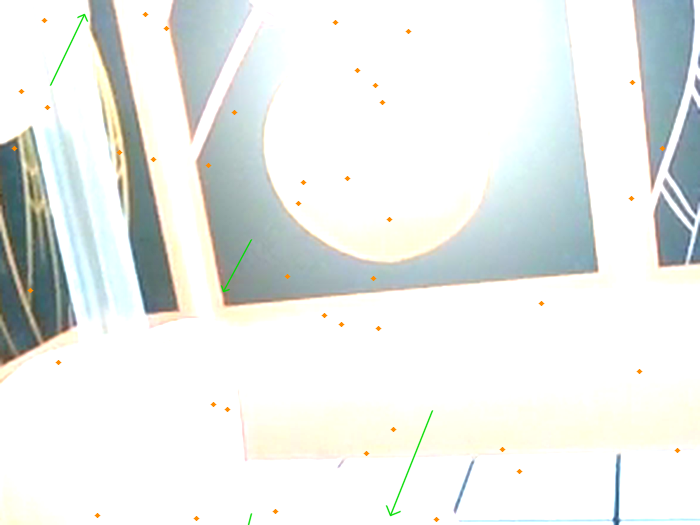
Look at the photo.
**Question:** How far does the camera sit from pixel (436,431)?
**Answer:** around 757 millimeters

